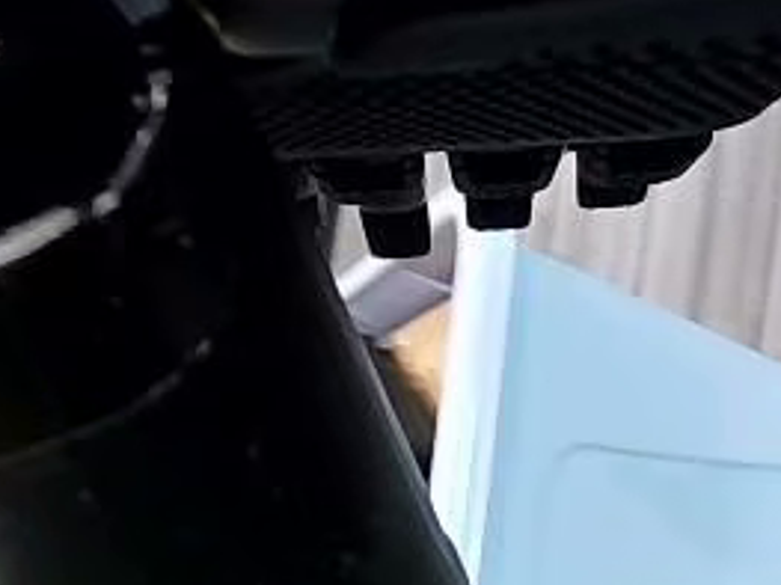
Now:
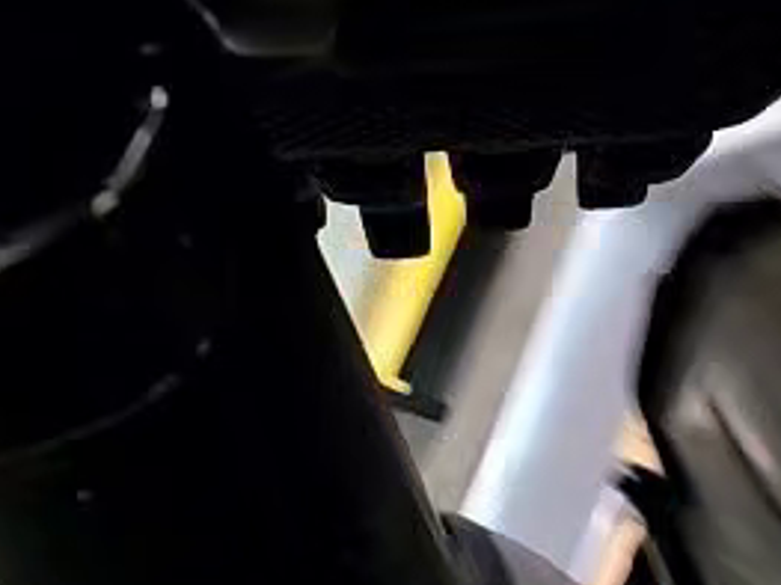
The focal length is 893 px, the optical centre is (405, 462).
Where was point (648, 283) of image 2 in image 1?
hidden
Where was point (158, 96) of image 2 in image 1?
on the gripper
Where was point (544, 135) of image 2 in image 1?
on the gripper
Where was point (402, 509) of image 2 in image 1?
on the gripper
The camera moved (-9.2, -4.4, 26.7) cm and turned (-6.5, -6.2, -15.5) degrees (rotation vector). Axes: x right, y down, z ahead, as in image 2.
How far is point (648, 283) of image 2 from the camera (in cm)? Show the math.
In image 1: hidden, so can't triangulate
Depth by eye ~ 54.0 cm
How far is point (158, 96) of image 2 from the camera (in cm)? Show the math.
In image 1: it moves with the camera, so can't triangulate
Depth by eye ~ 5.2 cm
